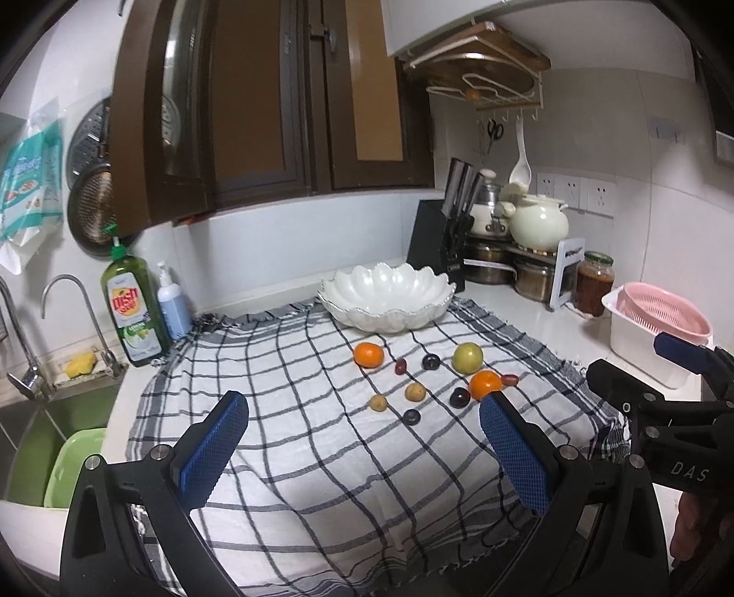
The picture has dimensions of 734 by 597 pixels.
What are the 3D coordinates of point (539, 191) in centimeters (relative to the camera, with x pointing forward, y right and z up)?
(65.7, 51.8, 35.5)

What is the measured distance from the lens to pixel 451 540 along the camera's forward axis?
0.188m

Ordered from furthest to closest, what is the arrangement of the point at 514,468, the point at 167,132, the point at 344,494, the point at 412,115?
the point at 412,115, the point at 167,132, the point at 344,494, the point at 514,468

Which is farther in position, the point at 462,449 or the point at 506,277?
the point at 506,277

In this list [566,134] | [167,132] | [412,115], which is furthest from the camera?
[412,115]

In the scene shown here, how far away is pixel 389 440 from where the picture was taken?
0.307m

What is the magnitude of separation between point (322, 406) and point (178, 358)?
323 millimetres

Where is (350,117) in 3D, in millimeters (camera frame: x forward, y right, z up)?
(645, -37, 536)

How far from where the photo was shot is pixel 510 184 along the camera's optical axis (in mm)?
550

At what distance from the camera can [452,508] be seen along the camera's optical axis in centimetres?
21.8

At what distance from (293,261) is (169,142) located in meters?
0.417

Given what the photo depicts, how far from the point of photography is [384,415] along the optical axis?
0.346 m

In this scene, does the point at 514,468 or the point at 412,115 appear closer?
the point at 514,468

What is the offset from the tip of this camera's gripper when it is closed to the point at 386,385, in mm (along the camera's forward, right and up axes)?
(270, 34, -71)

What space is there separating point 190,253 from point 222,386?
327 millimetres

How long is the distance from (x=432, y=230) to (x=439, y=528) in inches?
23.26

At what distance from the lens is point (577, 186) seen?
543mm

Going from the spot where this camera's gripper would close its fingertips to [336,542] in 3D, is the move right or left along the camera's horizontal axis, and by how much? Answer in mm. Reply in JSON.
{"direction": "left", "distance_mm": 25}

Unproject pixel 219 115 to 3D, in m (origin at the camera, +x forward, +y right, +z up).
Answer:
(0.556, -0.392, 0.538)

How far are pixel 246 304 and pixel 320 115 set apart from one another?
20.84 inches

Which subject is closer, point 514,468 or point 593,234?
point 514,468

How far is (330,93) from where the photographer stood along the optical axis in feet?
1.935

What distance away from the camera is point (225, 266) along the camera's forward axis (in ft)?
1.939

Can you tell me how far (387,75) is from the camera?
0.650 m

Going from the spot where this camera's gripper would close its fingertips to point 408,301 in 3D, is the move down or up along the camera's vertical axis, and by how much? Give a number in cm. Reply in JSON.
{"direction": "up", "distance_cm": 5.9}

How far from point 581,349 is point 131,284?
2.870 ft

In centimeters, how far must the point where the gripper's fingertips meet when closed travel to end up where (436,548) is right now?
19.9
